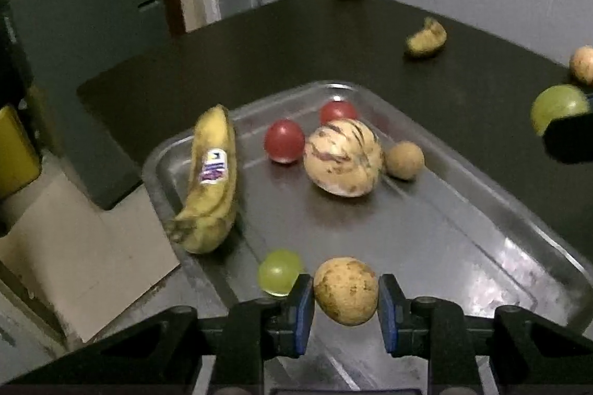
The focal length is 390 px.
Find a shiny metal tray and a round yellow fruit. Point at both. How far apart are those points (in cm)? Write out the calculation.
Shiny metal tray: pixel (450, 233), depth ≈ 25.5 cm
Round yellow fruit: pixel (345, 287), depth ≈ 14.7 cm
Gap in the image plane ≈ 7.0 cm
Depth gap = 25.5 - 14.7 = 10.8 cm
Straight-line distance = √(gap in the image plane² + depth gap²) = √(7.0² + 10.8²) = 12.9 cm
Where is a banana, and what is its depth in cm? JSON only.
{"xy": [203, 224], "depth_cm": 20.0}
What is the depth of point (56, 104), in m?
0.86
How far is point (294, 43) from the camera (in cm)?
44.6
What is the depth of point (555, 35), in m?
0.45
